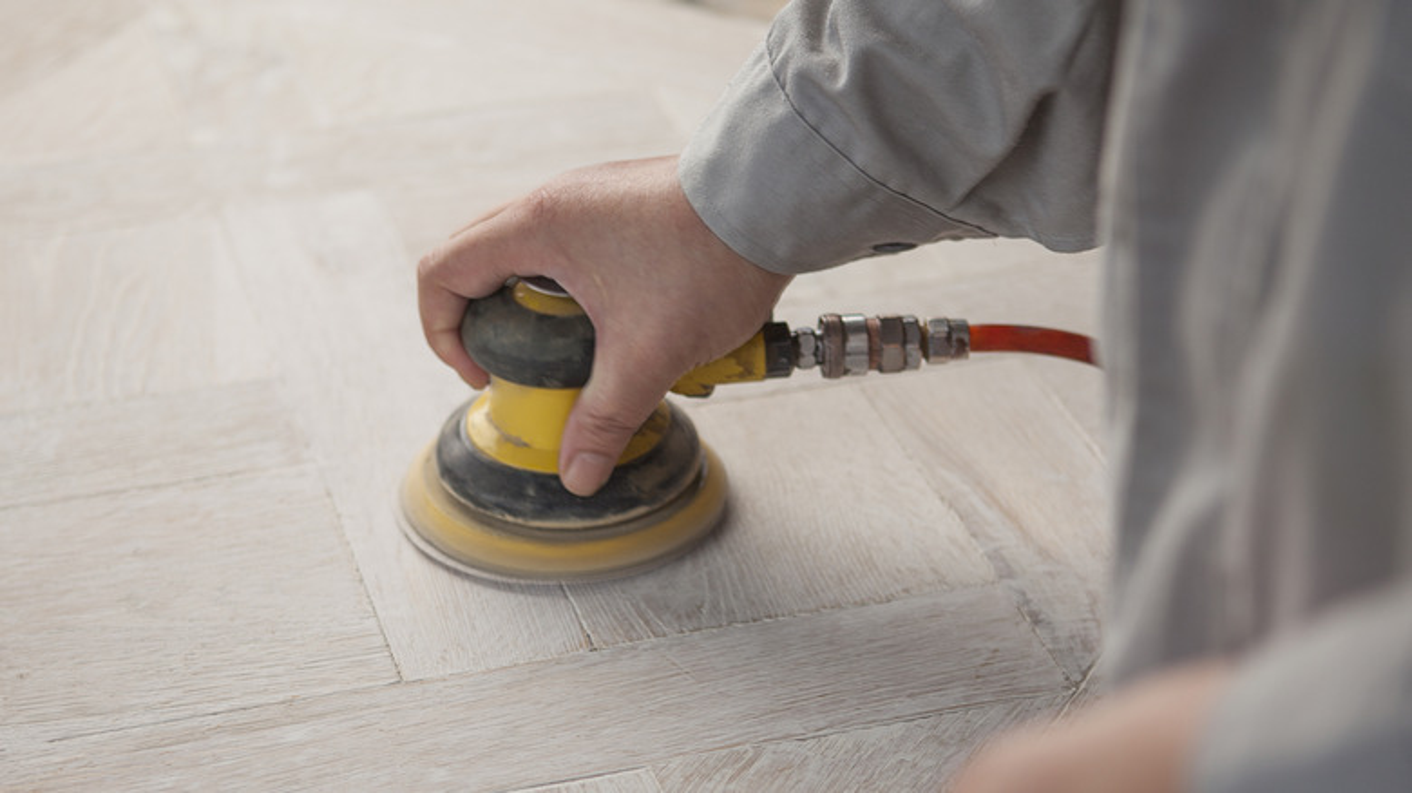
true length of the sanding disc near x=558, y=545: 141 mm
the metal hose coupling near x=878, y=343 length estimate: 80 mm
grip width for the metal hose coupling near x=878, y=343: 24 mm
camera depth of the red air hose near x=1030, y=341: 1095 mm
